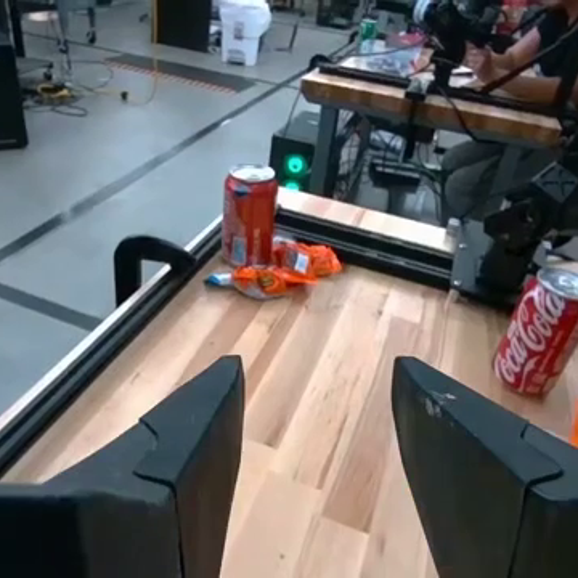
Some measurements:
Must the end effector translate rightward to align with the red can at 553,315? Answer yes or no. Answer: yes
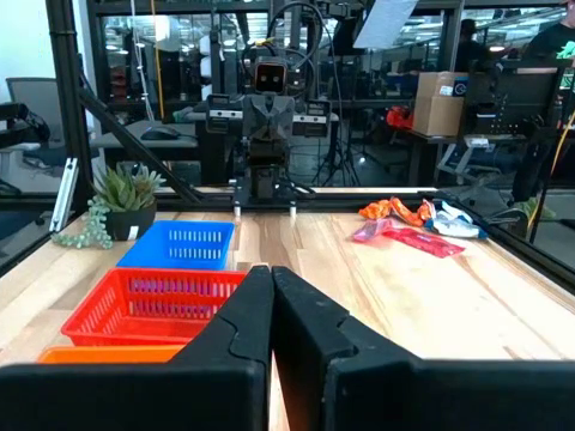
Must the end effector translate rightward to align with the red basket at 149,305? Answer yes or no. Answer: no
